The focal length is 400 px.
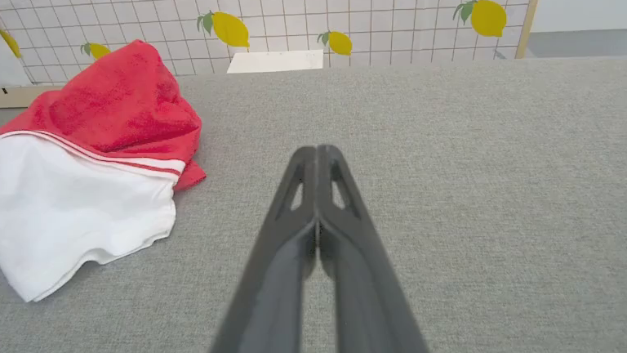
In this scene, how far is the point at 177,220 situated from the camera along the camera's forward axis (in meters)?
0.281

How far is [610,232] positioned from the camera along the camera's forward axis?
24.8cm

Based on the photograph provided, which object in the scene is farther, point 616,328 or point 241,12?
point 241,12

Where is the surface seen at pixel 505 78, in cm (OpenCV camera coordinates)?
(19.4, -9.9, 39.5)

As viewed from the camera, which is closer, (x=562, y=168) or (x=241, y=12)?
(x=562, y=168)

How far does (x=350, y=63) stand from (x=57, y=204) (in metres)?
0.815

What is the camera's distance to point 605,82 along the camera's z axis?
1.242 feet

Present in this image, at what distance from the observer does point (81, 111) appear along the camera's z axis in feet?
0.972

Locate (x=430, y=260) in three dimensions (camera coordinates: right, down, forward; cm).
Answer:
(6.9, 4.8, 24.3)

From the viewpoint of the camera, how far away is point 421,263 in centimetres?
24.2

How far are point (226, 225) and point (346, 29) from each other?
2.459 ft

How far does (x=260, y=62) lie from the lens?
0.922 meters

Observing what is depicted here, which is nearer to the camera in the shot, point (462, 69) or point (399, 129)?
point (399, 129)

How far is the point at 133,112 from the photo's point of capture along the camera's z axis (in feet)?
0.938

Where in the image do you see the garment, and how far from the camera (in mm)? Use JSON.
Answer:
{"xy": [82, 169], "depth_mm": 256}

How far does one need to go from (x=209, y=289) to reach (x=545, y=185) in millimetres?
232

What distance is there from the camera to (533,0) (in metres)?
0.847

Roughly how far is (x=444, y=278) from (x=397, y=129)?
0.140m
